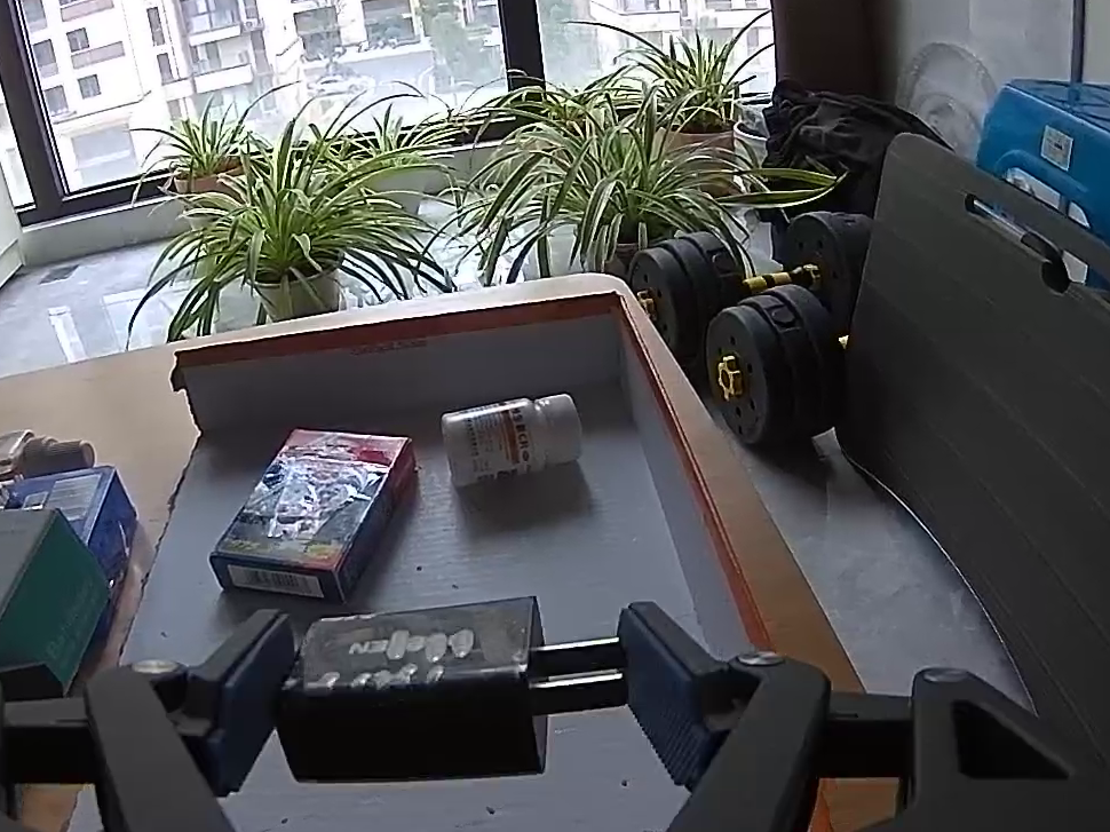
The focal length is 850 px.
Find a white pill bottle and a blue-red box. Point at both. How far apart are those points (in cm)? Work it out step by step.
White pill bottle: pixel (514, 434), depth ≈ 36.2 cm
Blue-red box: pixel (320, 510), depth ≈ 34.6 cm
Offset across the image ≈ 8.6 cm
Depth offset = 36.2 - 34.6 = 1.6 cm
Straight-line distance = √(offset across the image² + depth offset²) = √(8.6² + 1.6²) = 8.7 cm
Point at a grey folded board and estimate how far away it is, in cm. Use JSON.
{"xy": [1053, 442], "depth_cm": 58.8}
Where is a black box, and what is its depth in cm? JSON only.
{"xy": [412, 696], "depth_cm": 11.3}
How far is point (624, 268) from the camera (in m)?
1.210
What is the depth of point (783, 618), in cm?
24.8
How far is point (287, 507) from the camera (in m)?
0.352
